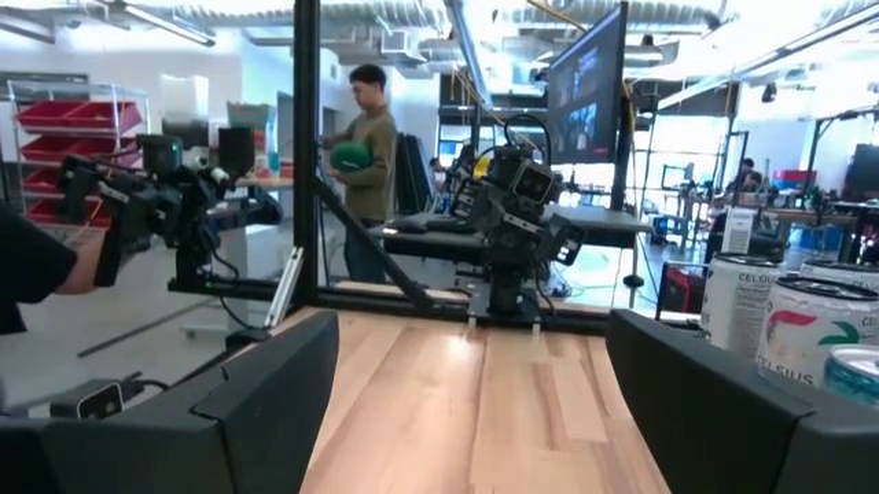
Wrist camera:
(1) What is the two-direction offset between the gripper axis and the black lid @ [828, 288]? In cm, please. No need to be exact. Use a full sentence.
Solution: To center the black lid @ [828, 288] on the tool axis, the gripper moves 25 cm right and 7 cm down.
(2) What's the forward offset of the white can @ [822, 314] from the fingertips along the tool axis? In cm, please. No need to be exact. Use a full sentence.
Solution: The axial distance from the jaws to the white can @ [822, 314] is 15 cm.
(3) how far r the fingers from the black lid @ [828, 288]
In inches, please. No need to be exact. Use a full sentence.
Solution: The gap between the jaw tips and the black lid @ [828, 288] is about 12 in.
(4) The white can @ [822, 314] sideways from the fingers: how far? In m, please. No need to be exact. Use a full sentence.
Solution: To line the gripper up with the white can @ [822, 314], it needs to move 0.23 m right.
